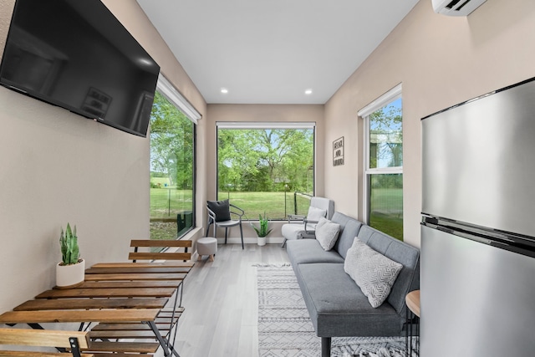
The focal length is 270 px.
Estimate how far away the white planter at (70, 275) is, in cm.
131.5
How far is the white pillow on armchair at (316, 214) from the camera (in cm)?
471.1
